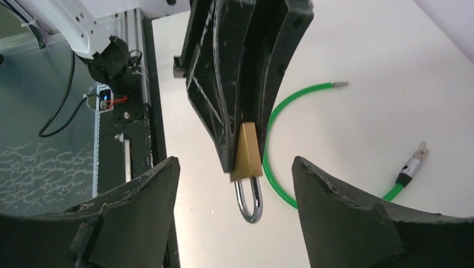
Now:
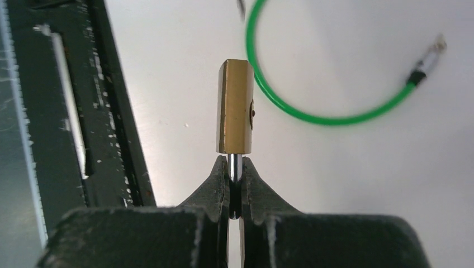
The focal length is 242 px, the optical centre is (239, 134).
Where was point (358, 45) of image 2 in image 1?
[352, 150]
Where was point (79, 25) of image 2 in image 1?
[143, 134]
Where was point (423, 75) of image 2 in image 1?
[409, 178]
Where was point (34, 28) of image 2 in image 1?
[115, 137]
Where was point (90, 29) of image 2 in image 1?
[150, 136]
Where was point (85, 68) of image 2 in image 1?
[143, 165]
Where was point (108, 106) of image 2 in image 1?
hidden
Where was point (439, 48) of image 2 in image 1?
[422, 155]
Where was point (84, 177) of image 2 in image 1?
hidden
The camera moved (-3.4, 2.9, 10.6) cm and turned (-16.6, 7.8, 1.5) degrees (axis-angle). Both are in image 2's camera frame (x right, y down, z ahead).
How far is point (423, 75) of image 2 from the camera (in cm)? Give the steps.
Same point in image 1: (409, 178)
Lens distortion: small
Corrected for the turn = (409, 178) rotated by (16.6, -7.8, -1.5) degrees = (363, 103)
Parallax in x = 363 - 423 = -60 px
Pixels from centre = 363 - 239 = 124 px
Depth = (focal length * move right - pixels from centre * move ahead) / parallax = (242 * (-3.4) - 124 * 10.6) / (-60) = (-822.8 - 1314.4) / (-60) = -2137.2 / (-60) = 35.6 cm
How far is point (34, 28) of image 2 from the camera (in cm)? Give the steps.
Same point in image 1: (115, 137)
Lens distortion: small
Corrected for the turn = (115, 137) rotated by (16.6, -7.8, -1.5) degrees = (63, 66)
Parallax in y = 66 - 28 = 38 px
Pixels from centre = 66 - 134 = -68 px
Depth = (focal length * move down - pixels from centre * move ahead) / parallax = (242 * 2.9 - (-68) * 10.6) / 38 = (701.8 - (-720.8)) / 38 = 1422.6 / 38 = 37.4 cm
